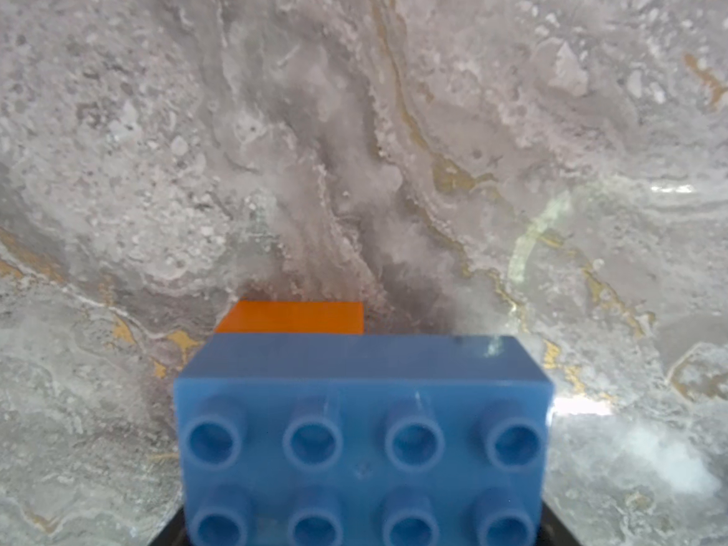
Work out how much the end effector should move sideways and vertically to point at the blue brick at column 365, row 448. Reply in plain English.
Needs 0.000 m to the right and 0.031 m up to point at the blue brick at column 365, row 448.

